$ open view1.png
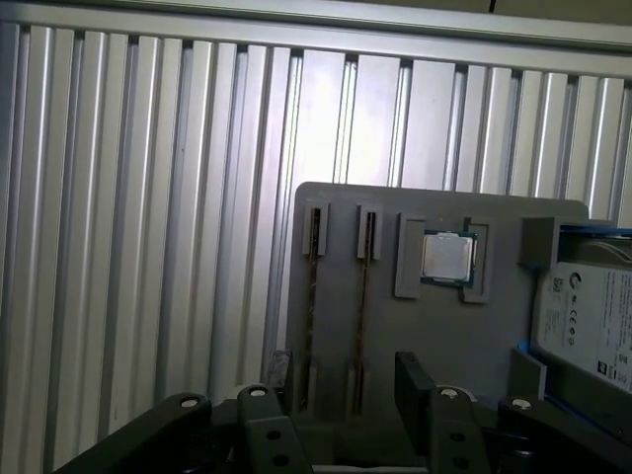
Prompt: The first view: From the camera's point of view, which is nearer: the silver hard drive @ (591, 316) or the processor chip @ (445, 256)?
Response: the silver hard drive

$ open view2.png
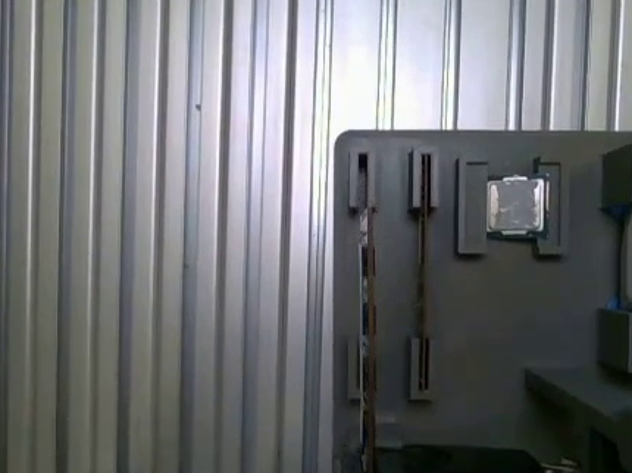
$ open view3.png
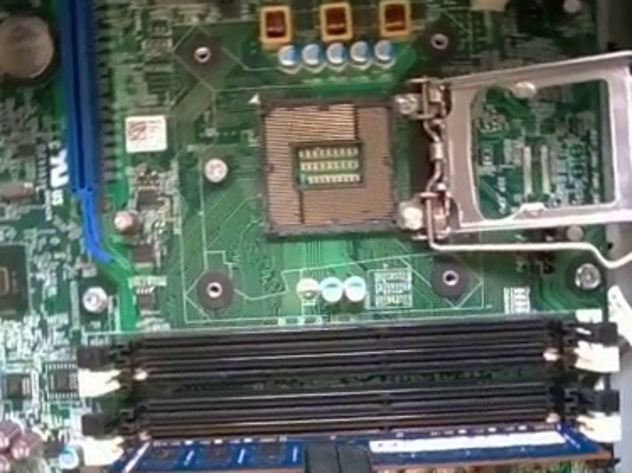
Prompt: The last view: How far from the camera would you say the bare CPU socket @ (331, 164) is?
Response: ~0.211 meters

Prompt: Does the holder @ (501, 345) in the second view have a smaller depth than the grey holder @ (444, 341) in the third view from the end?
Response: no

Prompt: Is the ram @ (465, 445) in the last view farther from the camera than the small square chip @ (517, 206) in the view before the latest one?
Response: no

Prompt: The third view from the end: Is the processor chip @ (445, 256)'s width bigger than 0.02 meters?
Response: yes

